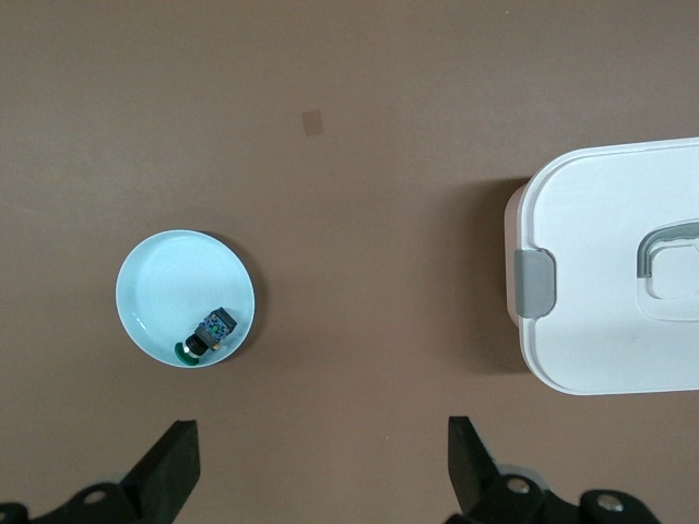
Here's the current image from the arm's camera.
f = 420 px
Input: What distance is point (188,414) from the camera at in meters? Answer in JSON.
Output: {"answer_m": 0.600}
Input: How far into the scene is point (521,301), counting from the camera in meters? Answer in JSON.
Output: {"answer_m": 0.402}
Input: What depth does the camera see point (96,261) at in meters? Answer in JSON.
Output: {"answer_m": 0.572}
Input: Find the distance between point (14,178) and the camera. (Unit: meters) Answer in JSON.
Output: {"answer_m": 0.559}
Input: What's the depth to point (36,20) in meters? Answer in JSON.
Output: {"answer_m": 0.527}
